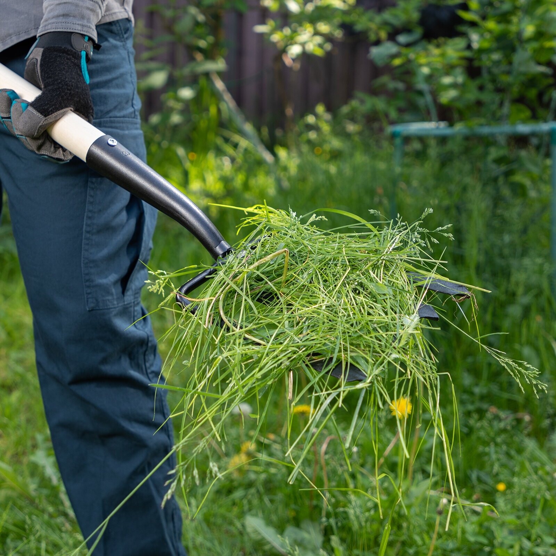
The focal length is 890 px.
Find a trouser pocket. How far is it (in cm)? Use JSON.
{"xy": [115, 232], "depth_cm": 122.3}
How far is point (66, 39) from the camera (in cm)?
112.3
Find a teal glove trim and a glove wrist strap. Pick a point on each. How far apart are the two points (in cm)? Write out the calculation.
Teal glove trim: pixel (84, 63), depth ~ 115.0 cm
Glove wrist strap: pixel (66, 42), depth ~ 112.3 cm
Offset across the image ~ 2.6 cm
Depth offset = 115.0 - 112.3 = 2.7 cm
Distance = sqrt(offset across the image**2 + depth offset**2) = sqrt(2.6**2 + 2.7**2) = 3.7 cm
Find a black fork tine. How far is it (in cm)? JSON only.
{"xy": [439, 285], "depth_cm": 99.2}
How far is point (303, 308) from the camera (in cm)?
95.7
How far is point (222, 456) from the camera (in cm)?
149.6
